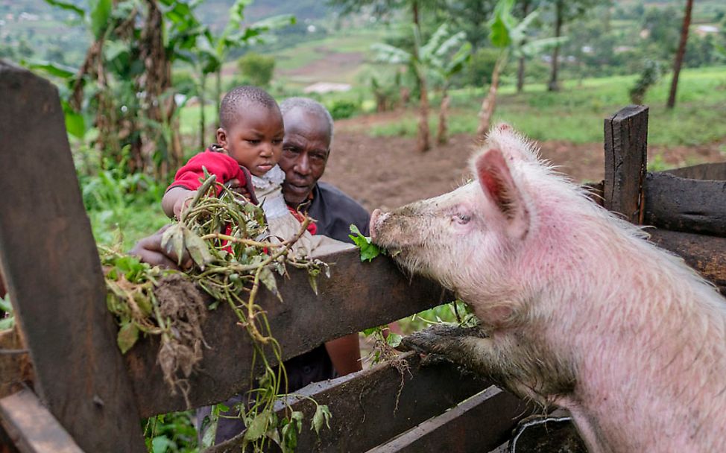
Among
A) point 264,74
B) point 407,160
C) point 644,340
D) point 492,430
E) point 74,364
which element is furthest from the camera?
point 264,74

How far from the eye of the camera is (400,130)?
16.1 meters

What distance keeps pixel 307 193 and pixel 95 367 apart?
6.06ft

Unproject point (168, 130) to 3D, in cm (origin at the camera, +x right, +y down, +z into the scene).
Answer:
(-302, -149, 880)

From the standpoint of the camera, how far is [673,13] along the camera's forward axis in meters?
40.1

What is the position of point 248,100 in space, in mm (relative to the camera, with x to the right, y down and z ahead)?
(-506, -555, 2514)

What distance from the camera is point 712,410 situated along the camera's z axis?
1.79m

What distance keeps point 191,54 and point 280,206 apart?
27.8 ft

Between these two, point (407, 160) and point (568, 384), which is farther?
point (407, 160)

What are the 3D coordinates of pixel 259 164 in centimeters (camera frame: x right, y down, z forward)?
(-46, -28, 253)

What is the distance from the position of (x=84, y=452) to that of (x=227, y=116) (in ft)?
5.27

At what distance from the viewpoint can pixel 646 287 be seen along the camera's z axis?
1.89 m

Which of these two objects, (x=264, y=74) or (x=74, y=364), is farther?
(x=264, y=74)

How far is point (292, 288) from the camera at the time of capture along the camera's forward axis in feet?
5.47

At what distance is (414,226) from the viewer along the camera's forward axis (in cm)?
216

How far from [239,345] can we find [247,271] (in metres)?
0.22

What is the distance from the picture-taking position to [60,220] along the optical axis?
1.20m

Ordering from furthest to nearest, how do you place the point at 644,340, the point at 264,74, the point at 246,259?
the point at 264,74 → the point at 644,340 → the point at 246,259

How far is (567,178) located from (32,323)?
6.53 feet

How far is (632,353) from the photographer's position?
187cm

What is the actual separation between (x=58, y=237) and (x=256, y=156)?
1.36 metres

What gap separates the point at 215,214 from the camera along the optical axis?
1615 millimetres

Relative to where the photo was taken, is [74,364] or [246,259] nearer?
[74,364]
